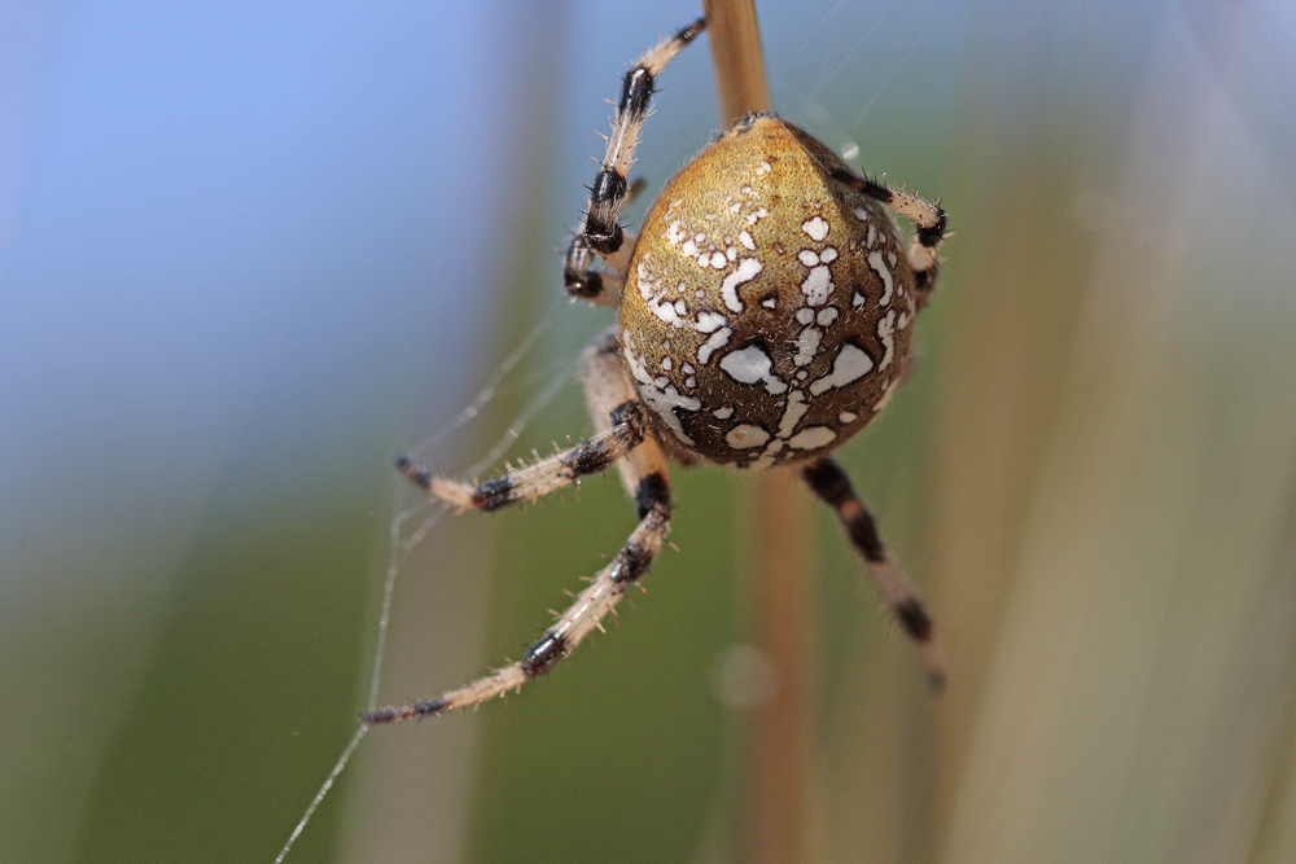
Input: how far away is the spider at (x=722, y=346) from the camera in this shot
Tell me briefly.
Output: Seen from the camera, the spider at (x=722, y=346) lies at a depth of 3.9 cm.
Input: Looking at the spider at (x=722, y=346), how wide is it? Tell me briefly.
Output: Edge to edge, the spider at (x=722, y=346) spans 2.0 cm.
